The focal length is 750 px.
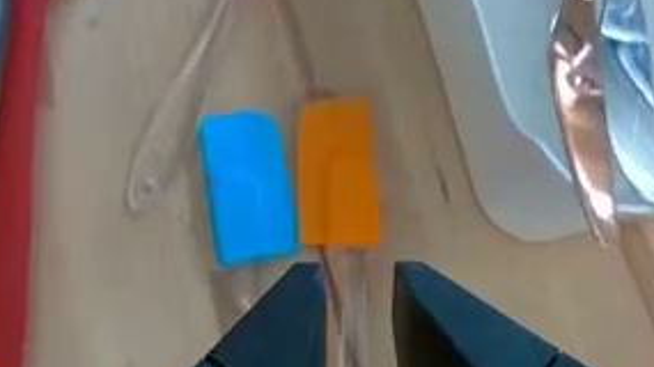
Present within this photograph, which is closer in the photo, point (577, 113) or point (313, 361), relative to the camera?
point (313, 361)

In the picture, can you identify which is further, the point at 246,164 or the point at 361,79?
the point at 361,79

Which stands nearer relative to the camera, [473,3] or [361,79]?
[473,3]

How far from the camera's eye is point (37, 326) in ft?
0.881

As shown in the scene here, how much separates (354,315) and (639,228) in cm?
12.4

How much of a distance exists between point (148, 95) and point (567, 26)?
0.162 meters

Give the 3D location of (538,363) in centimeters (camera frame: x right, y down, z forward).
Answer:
(2.1, 1.8, 7.5)

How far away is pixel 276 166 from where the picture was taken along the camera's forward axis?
0.957ft

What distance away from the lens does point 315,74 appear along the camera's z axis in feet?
1.024

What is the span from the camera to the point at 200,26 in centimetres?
31.2

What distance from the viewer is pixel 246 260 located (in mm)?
280

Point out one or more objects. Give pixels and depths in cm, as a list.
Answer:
- red spoon (12, 111): 27.5 cm

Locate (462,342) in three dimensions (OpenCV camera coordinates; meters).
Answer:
(0.014, 0.017, 0.081)

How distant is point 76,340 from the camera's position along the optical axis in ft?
0.882

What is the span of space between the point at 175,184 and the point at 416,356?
20.9 centimetres

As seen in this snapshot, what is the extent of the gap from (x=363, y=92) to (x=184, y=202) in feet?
0.285

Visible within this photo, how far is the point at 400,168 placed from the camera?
1.000 feet

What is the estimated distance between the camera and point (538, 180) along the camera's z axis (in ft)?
0.805
